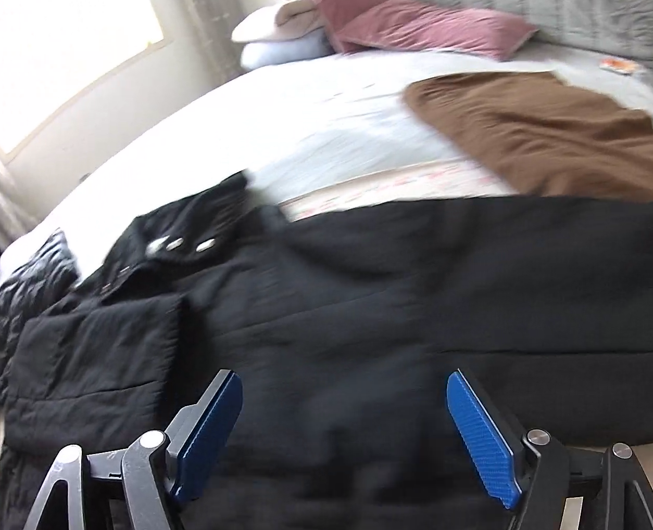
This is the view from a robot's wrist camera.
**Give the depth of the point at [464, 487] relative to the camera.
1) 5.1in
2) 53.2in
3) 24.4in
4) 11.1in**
1

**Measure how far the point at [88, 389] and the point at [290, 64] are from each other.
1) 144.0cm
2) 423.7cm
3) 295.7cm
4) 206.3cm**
1

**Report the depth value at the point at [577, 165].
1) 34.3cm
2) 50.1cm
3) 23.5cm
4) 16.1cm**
3

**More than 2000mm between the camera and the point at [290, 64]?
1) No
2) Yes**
1

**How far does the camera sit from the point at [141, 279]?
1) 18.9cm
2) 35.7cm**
2

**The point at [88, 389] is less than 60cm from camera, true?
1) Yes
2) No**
1

